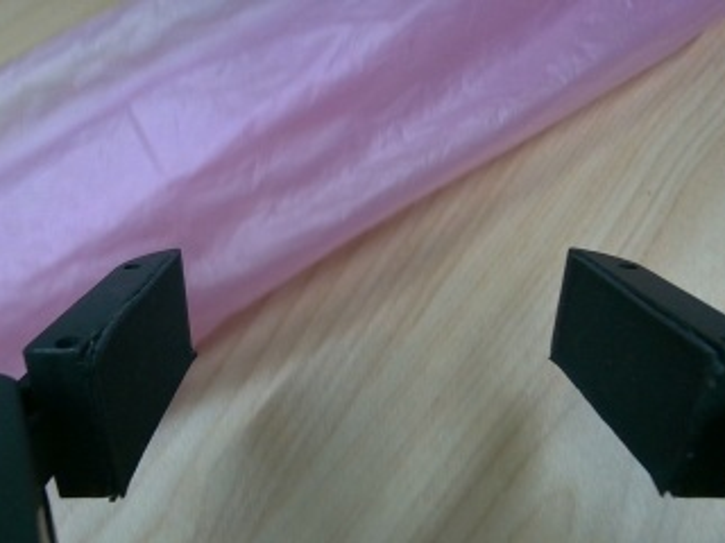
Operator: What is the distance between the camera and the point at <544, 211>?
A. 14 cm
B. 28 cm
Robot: A
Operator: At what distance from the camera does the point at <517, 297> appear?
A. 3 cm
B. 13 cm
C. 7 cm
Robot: B
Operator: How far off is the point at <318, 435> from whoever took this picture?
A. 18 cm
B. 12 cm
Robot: B
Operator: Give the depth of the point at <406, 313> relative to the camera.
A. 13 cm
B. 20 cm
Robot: A
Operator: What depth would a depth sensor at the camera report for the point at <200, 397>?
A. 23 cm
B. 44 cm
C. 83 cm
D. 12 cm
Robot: D
